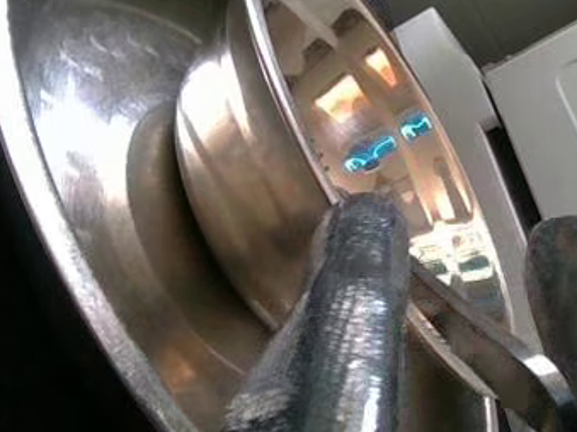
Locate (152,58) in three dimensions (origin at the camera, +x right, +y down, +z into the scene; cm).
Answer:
(-3.6, -4.3, 18.8)

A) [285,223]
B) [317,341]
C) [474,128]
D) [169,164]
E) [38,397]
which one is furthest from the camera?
[474,128]

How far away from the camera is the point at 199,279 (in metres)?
0.168

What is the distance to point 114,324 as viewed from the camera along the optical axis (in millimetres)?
92

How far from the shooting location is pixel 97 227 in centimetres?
14.9

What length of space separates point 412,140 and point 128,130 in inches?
4.70

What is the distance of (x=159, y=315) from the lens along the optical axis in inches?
5.99

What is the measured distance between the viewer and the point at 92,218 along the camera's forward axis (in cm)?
14.9

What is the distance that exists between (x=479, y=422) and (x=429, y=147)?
10.2 cm

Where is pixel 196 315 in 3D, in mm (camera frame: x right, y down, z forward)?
(-21, 23, 163)

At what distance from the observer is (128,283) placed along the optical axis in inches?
5.86

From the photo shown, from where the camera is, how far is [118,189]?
16.0cm

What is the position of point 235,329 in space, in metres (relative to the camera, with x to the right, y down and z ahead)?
(-0.012, 0.028, 0.169)

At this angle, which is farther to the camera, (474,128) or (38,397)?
(474,128)

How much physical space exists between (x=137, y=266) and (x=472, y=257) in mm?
134

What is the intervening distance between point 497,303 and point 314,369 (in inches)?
7.32

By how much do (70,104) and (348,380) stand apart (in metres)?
0.117

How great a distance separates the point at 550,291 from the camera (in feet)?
0.284

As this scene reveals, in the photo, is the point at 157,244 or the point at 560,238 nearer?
the point at 560,238

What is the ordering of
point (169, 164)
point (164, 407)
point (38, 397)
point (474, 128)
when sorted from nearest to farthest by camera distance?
1. point (164, 407)
2. point (38, 397)
3. point (169, 164)
4. point (474, 128)

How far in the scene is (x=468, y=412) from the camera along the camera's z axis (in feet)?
0.697

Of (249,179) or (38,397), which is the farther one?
(249,179)

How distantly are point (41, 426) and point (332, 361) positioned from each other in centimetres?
7.4
